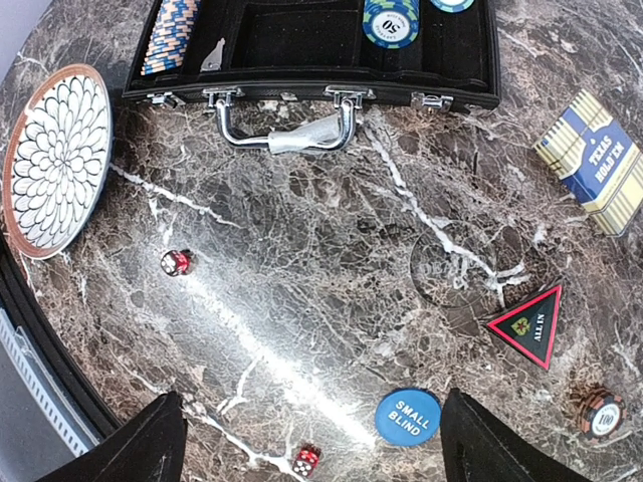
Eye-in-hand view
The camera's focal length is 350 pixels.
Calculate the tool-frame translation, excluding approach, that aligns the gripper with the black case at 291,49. 1.7 centimeters to the left, 11.9 centimeters up
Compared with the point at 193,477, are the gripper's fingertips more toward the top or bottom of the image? Top
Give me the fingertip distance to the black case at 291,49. Approx. 25.4 centimeters
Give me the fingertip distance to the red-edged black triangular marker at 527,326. Approx. 17.9 centimeters
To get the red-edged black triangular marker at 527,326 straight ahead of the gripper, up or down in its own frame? Down
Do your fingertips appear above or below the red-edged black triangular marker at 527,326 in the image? Below
